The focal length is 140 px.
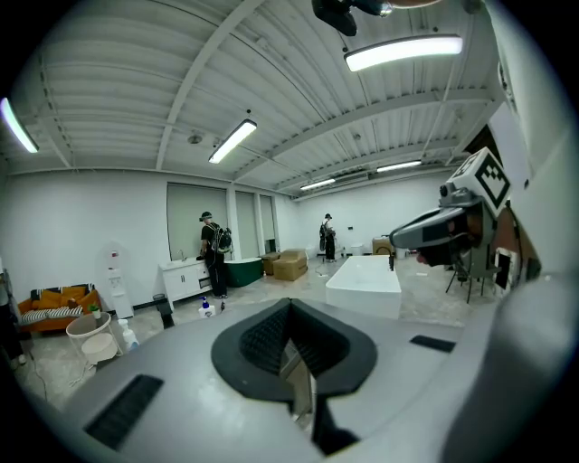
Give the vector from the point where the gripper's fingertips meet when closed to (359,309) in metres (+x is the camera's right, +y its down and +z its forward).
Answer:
(0.726, 0.764, 1.106)

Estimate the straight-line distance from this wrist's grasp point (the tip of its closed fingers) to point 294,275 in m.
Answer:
3.371

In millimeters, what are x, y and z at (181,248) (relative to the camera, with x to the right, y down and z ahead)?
(-2505, 393, 2693)

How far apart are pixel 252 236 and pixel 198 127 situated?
3405 millimetres

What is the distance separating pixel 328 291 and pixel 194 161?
360.8 centimetres

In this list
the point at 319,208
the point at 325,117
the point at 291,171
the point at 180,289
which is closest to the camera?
the point at 325,117

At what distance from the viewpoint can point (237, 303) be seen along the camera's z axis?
7.539ft

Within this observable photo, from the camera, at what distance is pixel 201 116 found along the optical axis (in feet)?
4.652

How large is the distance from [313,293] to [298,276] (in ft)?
3.226

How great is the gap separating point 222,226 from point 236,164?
68.46 inches

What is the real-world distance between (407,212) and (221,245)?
5.629m

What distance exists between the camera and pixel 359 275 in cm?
195.9

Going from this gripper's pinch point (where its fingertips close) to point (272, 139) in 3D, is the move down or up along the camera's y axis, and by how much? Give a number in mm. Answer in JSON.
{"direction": "up", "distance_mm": 1840}

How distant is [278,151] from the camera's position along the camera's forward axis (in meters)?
2.595

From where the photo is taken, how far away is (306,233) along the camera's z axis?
6166 millimetres

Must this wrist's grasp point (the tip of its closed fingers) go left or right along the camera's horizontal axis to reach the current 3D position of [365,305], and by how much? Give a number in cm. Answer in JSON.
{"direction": "right", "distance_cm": 76.2}

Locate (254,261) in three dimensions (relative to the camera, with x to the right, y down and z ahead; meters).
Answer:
(-0.907, 0.805, 3.506)

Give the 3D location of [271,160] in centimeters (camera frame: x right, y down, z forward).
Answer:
(-37.0, -153.7, 274.7)

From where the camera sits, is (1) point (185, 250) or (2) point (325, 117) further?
(1) point (185, 250)

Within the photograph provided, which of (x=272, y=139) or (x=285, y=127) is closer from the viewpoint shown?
(x=285, y=127)

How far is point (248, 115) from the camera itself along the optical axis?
1.636 metres

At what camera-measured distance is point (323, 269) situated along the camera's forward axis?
3.906 metres

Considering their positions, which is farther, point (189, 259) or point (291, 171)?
point (291, 171)

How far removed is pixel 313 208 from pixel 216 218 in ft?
12.919

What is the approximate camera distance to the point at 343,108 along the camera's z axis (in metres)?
1.626

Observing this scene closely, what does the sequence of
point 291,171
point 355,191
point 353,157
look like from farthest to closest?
point 355,191 → point 291,171 → point 353,157

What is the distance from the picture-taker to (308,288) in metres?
2.729
